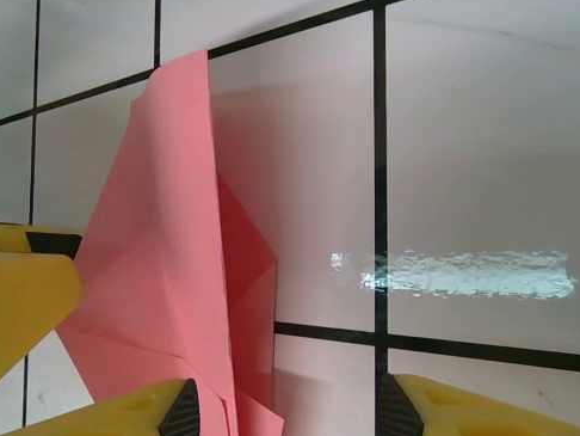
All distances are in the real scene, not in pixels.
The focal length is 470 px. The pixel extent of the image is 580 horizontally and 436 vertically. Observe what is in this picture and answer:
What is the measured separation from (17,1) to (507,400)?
0.303 metres

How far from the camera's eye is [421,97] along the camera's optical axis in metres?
0.130

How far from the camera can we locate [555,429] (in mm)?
68

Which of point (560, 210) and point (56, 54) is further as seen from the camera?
point (56, 54)

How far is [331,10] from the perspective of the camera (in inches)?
5.81

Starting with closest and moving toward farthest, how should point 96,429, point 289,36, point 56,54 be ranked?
point 96,429, point 289,36, point 56,54

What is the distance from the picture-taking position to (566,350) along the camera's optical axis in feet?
0.353

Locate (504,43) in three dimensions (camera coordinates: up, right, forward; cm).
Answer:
(4.4, 5.4, 11.9)

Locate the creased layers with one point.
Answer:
(166, 246)

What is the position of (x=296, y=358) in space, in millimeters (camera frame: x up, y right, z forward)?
(-44, 2, 147)

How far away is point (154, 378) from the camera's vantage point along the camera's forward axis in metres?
0.164

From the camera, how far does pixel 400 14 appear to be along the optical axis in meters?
0.135

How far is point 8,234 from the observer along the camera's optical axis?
17.0cm

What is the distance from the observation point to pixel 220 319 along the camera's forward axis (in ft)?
0.445

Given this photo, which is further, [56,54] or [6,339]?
[56,54]

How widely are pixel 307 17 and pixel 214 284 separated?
0.295 ft

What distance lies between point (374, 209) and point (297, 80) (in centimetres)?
5.0

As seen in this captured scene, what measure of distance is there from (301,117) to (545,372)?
0.097 metres
